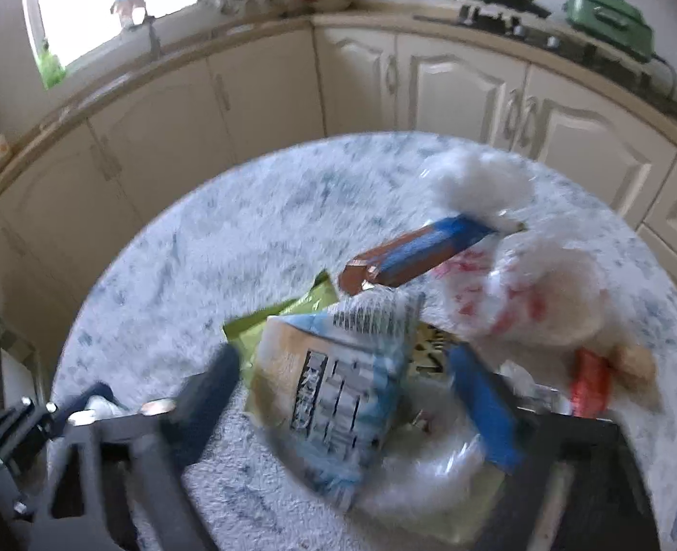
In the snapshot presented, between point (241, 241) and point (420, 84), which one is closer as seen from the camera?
point (241, 241)

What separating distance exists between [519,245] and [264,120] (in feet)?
3.826

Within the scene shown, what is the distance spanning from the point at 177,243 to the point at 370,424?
0.721ft

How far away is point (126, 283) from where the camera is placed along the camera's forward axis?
206 mm

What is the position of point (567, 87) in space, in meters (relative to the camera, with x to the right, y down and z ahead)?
(0.500, -0.404, 0.403)

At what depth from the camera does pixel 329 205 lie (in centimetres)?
23.8

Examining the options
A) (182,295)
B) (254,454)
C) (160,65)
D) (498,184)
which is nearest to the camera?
(254,454)

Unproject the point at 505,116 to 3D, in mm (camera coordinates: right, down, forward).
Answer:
(423, -400, 591)

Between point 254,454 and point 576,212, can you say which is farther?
point 576,212

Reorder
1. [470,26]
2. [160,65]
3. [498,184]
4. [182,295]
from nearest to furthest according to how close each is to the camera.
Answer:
[498,184], [182,295], [470,26], [160,65]

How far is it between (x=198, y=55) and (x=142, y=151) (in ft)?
1.235

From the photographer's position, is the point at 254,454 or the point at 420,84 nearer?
the point at 254,454

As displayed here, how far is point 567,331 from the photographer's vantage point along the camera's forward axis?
121 millimetres

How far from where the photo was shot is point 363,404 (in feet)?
0.286

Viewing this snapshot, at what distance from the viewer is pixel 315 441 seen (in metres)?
0.090

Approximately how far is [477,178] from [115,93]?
102.9cm

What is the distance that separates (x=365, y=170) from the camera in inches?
10.35

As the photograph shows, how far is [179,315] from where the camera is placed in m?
0.185

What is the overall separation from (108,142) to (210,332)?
3.159 feet

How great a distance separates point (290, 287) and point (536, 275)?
146 mm

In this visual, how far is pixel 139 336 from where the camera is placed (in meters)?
0.176

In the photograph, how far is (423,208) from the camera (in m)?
0.226

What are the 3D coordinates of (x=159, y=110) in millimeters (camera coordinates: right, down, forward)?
(-599, -540, 746)
